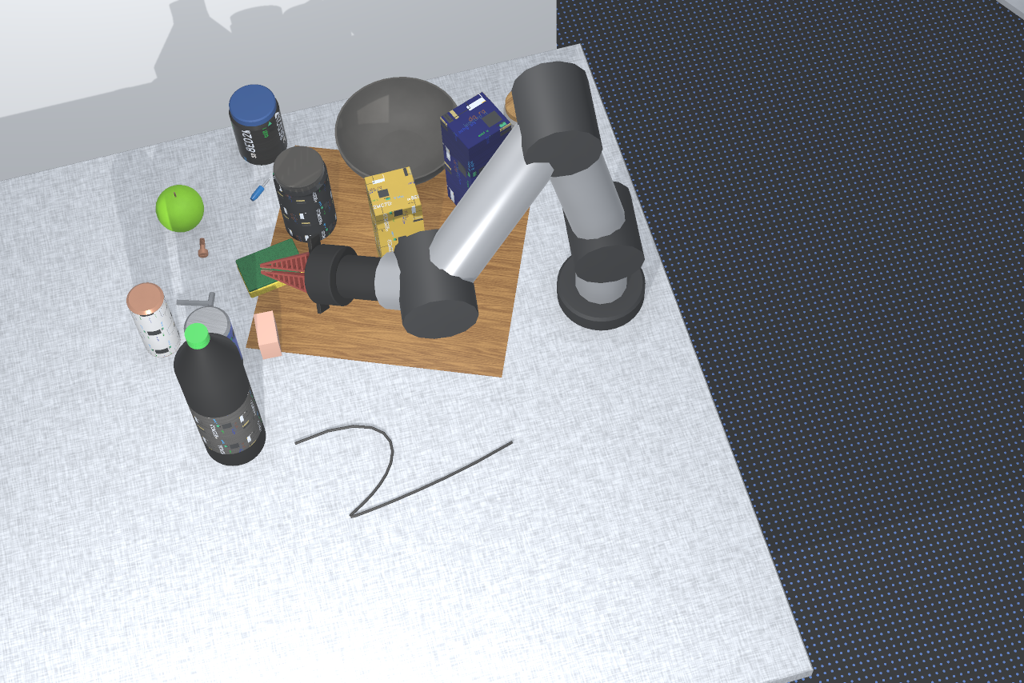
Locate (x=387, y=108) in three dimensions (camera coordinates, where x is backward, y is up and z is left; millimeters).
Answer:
(-2806, 366, 195)

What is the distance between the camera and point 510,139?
2250 mm

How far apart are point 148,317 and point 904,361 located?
171.1 cm

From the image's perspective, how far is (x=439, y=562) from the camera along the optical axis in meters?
2.461

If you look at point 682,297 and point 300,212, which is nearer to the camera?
point 300,212

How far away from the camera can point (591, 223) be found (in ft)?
7.914

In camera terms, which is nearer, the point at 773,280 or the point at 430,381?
the point at 430,381

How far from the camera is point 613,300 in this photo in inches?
102.70

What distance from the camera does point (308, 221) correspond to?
265.7 centimetres

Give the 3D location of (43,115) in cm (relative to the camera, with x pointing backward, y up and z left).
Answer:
(-295.5, 37.3, 77.4)

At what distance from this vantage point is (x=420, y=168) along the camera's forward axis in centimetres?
276.8

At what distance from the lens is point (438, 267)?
2.291 meters

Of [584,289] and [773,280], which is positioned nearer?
[584,289]

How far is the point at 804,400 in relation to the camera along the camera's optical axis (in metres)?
3.585

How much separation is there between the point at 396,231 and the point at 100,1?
0.635 meters

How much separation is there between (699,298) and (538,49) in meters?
0.767

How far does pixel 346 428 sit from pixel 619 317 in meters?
0.427

